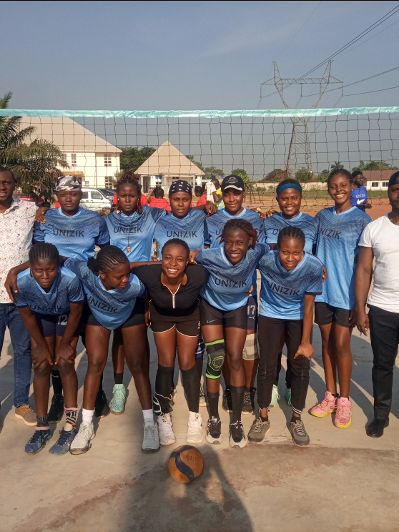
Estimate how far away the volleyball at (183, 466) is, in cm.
307.2
